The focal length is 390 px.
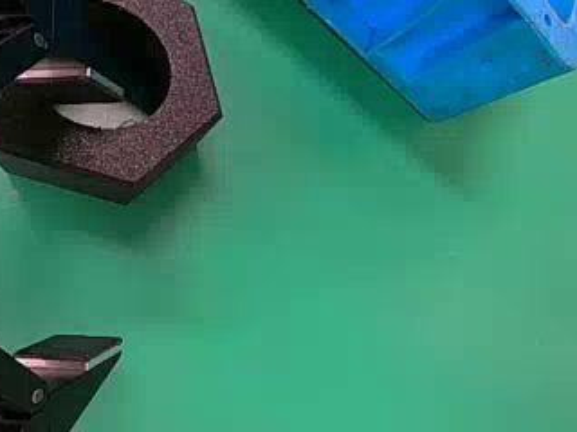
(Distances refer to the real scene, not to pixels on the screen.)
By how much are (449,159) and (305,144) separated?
0.430 ft

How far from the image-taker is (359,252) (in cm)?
26.1

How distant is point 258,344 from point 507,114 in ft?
0.985

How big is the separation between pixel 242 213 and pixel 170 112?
0.076 metres

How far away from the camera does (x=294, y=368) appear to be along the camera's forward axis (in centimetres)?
23.2

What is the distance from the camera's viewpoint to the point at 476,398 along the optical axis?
297mm

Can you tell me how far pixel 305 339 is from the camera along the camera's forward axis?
237 millimetres

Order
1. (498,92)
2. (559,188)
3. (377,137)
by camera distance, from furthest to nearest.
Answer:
(559,188), (377,137), (498,92)

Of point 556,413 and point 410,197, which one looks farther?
point 556,413

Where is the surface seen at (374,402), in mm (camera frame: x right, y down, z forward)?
(57, 124, 255)

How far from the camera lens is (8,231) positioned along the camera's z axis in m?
0.177

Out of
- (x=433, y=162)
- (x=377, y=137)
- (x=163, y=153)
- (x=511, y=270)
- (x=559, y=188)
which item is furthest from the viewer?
(x=559, y=188)

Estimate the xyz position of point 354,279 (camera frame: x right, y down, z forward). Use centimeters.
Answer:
(4.4, 4.3, 25.7)

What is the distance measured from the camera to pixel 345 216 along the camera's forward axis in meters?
0.259

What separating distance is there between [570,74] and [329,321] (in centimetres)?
38.2

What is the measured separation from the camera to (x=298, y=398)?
23.1cm

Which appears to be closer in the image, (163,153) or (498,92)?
(163,153)

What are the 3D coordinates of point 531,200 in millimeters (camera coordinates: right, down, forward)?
(223, -14, 350)

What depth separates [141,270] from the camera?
20.0 centimetres

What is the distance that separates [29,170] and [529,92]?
0.407 metres

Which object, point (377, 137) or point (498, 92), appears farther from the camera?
point (377, 137)

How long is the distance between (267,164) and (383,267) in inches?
4.23

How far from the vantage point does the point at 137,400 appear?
0.635ft
